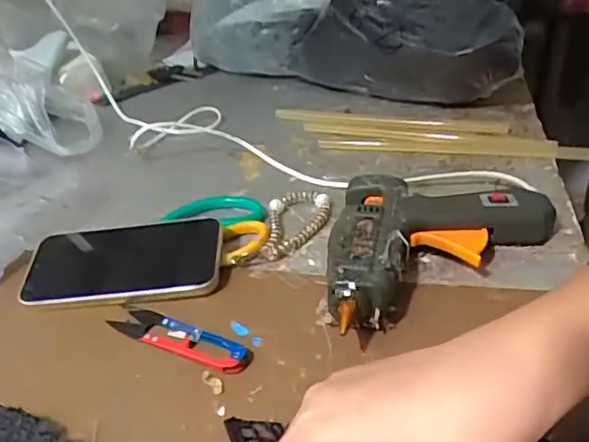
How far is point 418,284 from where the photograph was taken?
416 mm

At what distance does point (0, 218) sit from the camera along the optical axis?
1.836ft

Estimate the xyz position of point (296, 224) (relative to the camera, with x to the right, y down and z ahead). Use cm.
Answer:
(0.2, 0.4, 50.8)

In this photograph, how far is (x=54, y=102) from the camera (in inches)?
28.66

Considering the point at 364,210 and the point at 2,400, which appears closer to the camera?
the point at 2,400

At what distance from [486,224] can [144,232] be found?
27.6 cm

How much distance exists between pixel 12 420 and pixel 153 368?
0.282 ft

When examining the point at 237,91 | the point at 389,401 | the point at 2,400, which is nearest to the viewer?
the point at 389,401

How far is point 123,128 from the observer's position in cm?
72.3

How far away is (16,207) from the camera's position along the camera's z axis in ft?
1.897

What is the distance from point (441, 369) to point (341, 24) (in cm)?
55.6

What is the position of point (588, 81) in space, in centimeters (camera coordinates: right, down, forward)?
(64.9, -30.7, 125.1)

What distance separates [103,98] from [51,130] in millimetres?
176

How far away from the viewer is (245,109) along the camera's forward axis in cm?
72.2

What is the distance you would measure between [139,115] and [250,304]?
41.3cm

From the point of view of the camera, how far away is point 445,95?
0.649 metres

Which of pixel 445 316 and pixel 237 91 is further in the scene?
pixel 237 91

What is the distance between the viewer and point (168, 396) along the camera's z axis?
0.358m

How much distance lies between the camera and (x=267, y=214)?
51.2 cm

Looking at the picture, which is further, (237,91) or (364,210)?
(237,91)

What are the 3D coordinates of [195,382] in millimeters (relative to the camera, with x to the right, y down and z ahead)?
(-63, 104, 363)

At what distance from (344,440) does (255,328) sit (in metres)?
0.182

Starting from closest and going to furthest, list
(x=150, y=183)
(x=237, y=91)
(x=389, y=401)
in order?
(x=389, y=401) < (x=150, y=183) < (x=237, y=91)
